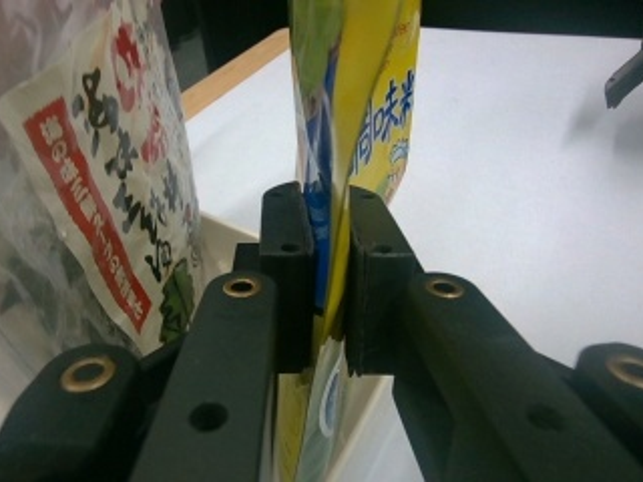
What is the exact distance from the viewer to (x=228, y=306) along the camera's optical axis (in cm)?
7.1

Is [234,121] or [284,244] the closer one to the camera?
[284,244]

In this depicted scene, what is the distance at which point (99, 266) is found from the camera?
11.3 cm

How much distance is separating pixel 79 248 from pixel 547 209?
0.317 meters

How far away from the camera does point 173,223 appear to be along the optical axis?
0.160 meters

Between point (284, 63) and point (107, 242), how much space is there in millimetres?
509

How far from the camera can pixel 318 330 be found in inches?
3.40

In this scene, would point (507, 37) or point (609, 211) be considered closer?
point (609, 211)

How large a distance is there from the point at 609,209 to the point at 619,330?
0.108m

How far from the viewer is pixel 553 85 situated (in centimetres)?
46.3

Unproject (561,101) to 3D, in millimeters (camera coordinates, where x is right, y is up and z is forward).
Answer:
(233, 136, 439)

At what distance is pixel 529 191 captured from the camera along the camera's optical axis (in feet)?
1.127

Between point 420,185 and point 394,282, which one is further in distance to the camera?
point 420,185

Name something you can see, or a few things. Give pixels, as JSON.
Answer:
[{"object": "clear bag", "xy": [69, 191]}, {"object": "yellow snack pouch", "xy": [358, 111]}]

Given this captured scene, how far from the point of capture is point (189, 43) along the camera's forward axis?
2553mm

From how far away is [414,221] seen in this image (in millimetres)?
328

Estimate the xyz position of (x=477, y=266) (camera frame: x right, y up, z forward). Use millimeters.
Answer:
(101, -16, 293)

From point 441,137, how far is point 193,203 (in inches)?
10.84
